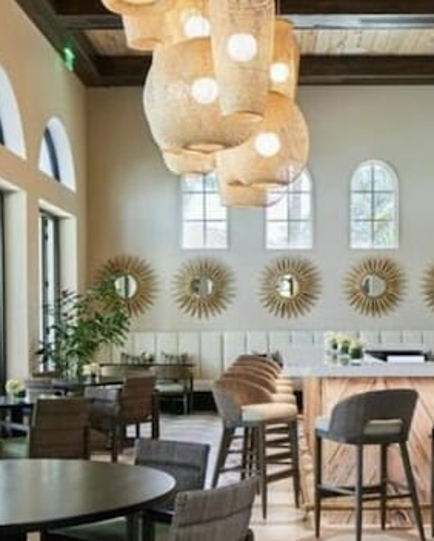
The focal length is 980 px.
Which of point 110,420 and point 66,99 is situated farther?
point 66,99

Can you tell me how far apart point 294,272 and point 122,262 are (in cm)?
228

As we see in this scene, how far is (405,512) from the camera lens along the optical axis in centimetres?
584

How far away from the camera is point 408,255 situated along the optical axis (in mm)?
12887

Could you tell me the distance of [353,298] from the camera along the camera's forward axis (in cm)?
1287

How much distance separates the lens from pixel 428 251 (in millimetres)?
12868

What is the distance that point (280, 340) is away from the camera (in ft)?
42.1

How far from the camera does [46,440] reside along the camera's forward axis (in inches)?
240

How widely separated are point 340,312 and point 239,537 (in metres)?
9.79

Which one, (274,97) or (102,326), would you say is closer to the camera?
(274,97)

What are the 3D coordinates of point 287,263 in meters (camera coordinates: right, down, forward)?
(0.93, -0.09, 12.95)

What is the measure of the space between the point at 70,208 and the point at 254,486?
9.05 meters

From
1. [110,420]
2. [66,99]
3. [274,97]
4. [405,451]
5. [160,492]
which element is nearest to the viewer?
[160,492]

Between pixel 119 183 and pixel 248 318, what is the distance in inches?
97.9

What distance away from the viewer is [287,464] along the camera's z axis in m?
7.88

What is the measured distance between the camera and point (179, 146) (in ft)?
18.4

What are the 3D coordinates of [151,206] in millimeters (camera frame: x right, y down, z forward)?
(-862, -854, 13155)

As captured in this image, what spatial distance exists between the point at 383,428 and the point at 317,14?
5.70 metres

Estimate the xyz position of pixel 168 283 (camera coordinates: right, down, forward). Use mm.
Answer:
(-629, 165, 13085)

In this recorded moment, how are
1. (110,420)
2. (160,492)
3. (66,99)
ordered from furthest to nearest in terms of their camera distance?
(66,99) > (110,420) > (160,492)

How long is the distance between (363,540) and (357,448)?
51 cm

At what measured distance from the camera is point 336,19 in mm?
9831
